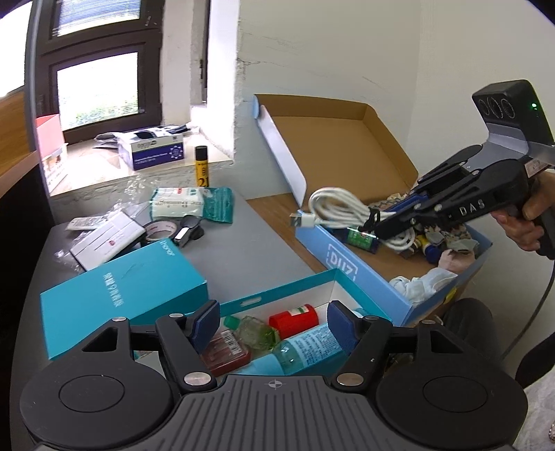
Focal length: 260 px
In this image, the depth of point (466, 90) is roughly 49.3 centimeters.
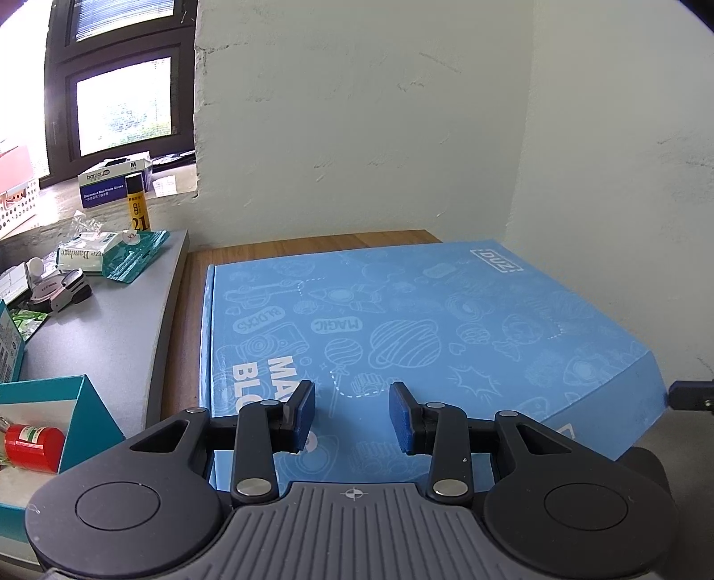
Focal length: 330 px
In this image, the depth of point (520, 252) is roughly 63.1 centimeters.
